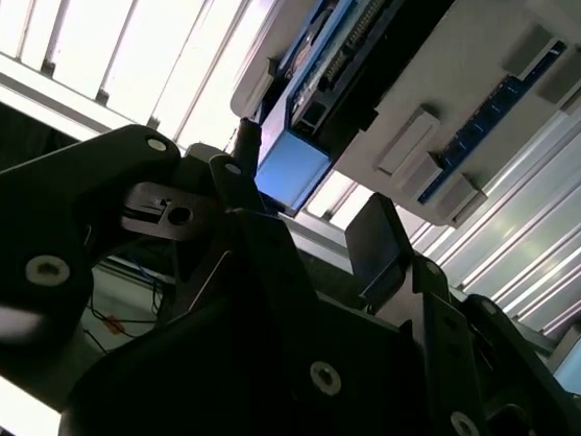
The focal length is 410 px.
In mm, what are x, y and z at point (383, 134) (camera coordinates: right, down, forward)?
(68, -62, 305)

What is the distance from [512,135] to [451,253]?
12.0 cm

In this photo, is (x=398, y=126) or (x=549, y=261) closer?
(x=398, y=126)

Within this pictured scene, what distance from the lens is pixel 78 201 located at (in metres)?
0.078

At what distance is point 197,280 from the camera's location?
0.318 ft

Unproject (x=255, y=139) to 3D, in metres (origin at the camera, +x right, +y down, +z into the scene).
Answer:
(-0.012, -0.026, 0.133)

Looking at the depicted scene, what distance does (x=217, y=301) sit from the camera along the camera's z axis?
0.078m

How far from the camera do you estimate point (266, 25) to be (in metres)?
0.270

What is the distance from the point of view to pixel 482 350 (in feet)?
0.351

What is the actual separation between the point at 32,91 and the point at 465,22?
0.305m

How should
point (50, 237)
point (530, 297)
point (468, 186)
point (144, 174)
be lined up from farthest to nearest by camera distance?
point (530, 297) → point (468, 186) → point (144, 174) → point (50, 237)

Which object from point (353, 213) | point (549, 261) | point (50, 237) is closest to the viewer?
point (50, 237)

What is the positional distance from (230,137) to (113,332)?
4.354 feet

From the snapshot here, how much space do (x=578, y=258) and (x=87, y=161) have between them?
432 millimetres

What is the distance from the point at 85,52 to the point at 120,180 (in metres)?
0.240

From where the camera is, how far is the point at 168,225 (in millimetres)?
100

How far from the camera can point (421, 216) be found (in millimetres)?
347

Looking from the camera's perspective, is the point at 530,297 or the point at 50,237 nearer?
the point at 50,237

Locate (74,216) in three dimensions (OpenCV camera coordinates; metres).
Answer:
(-0.040, 0.000, 0.076)

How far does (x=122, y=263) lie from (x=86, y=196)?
116.7 cm

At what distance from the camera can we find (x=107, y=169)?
0.088 m

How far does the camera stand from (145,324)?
1396 millimetres

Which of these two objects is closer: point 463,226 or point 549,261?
point 463,226
